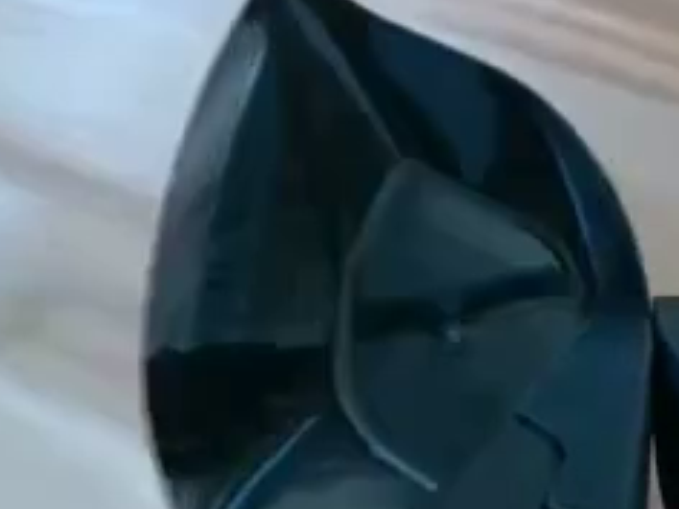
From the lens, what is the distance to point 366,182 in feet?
0.418

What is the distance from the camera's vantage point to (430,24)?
0.190m

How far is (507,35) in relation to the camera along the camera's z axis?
0.595 ft

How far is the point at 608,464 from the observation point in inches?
2.54

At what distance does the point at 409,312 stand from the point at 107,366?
0.132 meters

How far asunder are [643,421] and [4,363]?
0.693ft

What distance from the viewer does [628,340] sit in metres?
0.087

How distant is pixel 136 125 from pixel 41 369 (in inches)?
2.54

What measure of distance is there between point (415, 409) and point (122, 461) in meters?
0.132

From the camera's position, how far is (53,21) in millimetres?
243

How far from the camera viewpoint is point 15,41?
0.819ft

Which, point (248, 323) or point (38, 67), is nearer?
point (248, 323)

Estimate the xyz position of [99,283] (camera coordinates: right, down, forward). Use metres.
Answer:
(-0.054, 0.006, 0.239)

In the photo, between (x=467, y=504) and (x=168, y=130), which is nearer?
(x=467, y=504)

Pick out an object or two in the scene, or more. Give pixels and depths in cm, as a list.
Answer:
- teardrop plate (386, 274): 12.5 cm

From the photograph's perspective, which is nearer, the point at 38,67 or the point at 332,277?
the point at 332,277

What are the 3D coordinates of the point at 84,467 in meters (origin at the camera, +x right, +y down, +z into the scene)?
(-0.057, 0.049, 0.244)

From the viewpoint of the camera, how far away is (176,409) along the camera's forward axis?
0.140m
